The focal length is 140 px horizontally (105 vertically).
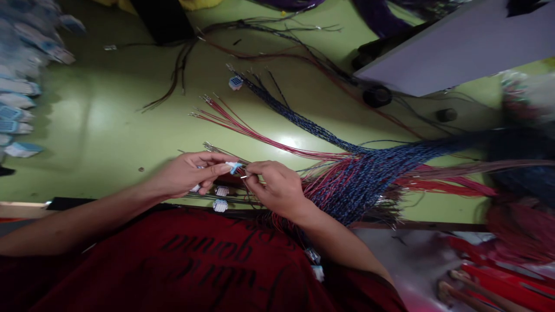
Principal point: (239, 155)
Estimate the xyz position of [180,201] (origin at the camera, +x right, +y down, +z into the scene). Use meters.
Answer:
(-0.108, 0.113, 0.252)

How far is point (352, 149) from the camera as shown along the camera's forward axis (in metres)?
0.327

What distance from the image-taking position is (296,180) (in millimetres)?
178

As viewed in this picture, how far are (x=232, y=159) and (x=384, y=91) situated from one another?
0.452 metres

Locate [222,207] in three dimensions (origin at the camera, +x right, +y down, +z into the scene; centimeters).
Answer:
(-3.0, 12.2, 24.5)

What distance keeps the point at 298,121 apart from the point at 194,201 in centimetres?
30.4

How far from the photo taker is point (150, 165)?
246 millimetres

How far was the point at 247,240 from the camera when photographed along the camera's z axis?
0.191m

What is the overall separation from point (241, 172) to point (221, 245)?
0.125 metres

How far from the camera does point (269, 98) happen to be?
288 millimetres

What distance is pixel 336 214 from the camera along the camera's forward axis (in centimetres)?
28.0

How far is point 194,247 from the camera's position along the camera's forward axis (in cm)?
15.9

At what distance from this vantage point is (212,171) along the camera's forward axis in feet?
0.632

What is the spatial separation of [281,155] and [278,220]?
273mm

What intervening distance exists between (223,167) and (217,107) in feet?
0.548

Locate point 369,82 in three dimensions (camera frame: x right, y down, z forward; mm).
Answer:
(326, -241, 345)

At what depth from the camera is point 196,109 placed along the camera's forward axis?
0.266m
